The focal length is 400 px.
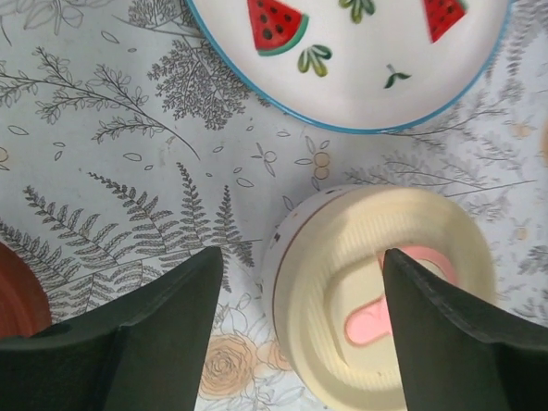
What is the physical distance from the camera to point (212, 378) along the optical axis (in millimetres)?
235

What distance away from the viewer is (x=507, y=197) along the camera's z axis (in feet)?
0.90

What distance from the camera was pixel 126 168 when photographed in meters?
0.21

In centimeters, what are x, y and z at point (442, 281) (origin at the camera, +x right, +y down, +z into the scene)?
(4.6, 2.1, 10.4)

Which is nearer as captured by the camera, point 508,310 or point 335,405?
point 335,405

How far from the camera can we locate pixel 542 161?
279mm

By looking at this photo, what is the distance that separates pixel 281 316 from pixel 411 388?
78 mm

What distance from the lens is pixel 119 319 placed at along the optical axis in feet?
0.28

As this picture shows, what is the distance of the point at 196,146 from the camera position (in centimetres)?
21.9

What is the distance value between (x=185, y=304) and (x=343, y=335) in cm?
9.7

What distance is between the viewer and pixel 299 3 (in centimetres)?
21.6

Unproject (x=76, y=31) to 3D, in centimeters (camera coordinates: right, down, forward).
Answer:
(-9.5, -8.4, 20.0)

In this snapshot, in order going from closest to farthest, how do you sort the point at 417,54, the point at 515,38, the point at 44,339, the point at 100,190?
the point at 44,339 → the point at 100,190 → the point at 417,54 → the point at 515,38

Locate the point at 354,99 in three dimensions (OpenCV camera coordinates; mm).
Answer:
(47, -61, 227)

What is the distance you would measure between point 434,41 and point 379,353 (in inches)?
7.32

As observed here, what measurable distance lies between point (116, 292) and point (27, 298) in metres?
0.04

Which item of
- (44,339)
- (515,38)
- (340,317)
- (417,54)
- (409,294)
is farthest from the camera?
(515,38)

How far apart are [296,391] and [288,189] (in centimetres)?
12.8

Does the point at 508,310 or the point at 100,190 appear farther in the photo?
the point at 508,310

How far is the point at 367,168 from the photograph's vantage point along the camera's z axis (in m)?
0.24

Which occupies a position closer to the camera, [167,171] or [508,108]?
[167,171]

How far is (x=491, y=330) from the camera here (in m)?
0.07

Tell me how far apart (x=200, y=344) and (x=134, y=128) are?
0.423 feet
